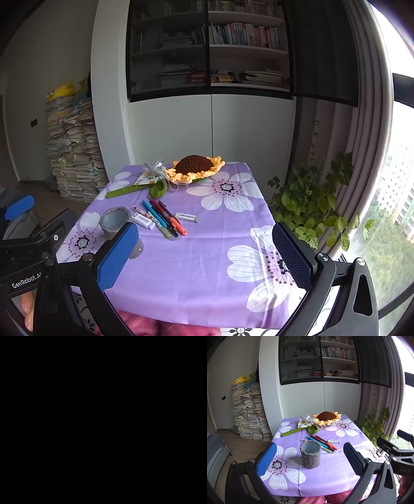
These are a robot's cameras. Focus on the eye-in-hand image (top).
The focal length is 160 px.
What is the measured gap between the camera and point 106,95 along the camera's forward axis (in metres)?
0.76

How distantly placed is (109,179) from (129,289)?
41.03 inches

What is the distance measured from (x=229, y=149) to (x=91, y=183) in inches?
49.01

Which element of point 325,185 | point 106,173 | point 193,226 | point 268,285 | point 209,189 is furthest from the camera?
point 106,173

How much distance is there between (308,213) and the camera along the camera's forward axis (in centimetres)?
62.7

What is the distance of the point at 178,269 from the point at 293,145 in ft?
3.42

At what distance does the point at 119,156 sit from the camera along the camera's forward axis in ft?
3.16

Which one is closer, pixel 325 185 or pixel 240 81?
pixel 325 185

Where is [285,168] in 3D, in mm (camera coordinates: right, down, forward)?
(579, -65, 1056)

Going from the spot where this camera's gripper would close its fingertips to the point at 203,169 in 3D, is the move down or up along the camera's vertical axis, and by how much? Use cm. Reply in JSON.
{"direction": "up", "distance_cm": 6.1}

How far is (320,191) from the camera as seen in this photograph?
23.75 inches

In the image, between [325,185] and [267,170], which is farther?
[267,170]

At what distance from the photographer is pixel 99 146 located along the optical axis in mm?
1000

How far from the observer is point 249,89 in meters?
0.83

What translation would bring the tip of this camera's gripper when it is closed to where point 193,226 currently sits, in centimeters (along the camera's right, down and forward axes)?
(-3.3, 8.9, 26.3)

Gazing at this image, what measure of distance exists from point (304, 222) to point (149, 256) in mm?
684

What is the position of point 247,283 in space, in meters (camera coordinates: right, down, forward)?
(0.080, 0.201, 0.245)

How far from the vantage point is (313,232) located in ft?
1.72

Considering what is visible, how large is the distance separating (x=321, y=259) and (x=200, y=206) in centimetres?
41.3

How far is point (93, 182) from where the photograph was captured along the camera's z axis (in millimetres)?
1178

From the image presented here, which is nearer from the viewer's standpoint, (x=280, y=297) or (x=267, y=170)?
(x=280, y=297)

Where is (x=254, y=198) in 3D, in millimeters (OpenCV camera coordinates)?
(156, 69, 489)

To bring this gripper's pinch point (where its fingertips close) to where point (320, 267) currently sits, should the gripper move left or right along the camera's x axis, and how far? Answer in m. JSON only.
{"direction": "right", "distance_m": 0.058}

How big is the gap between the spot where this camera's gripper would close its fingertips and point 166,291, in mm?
219

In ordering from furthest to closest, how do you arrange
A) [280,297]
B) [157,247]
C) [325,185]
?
[325,185]
[157,247]
[280,297]

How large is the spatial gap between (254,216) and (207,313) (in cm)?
28.1

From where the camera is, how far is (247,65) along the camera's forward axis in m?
0.96
